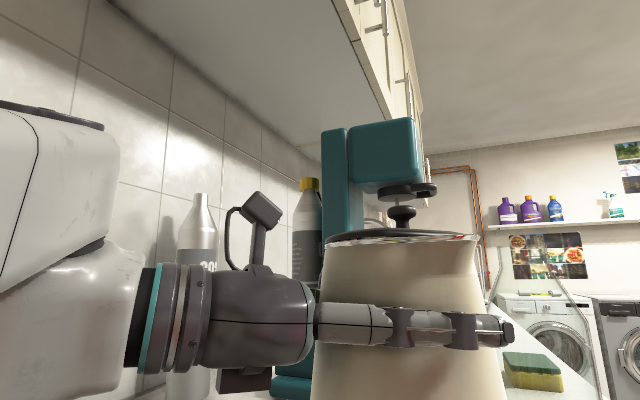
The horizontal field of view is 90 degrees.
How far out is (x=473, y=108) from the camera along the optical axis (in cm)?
269.6

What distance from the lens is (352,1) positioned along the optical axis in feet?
1.731

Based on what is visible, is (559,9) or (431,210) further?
(431,210)

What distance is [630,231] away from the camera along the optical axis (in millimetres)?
2941

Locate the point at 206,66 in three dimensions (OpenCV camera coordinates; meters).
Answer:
(-0.223, -0.262, 0.631)

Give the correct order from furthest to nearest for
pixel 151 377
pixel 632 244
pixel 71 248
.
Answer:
pixel 632 244
pixel 151 377
pixel 71 248

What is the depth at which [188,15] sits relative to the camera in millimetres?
506

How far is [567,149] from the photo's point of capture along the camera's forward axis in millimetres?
3253

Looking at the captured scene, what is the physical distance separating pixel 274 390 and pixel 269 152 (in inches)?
23.34

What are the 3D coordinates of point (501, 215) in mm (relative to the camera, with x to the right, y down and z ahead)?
(1808, 154, 3207)

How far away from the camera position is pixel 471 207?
348.1 centimetres

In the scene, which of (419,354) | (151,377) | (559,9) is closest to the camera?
(419,354)

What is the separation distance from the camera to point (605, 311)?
2.442 m

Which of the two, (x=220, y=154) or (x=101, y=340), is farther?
(x=220, y=154)

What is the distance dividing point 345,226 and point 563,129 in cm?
360.5

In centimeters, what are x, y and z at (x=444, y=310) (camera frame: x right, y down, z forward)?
(7.9, 7.0, 20.3)

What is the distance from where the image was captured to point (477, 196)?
3.480m

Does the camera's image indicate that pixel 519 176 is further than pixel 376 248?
Yes

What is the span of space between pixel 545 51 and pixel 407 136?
85.03 inches

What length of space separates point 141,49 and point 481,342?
609mm

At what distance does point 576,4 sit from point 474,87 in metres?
0.775

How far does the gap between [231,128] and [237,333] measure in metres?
0.633

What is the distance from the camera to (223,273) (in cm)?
19.0
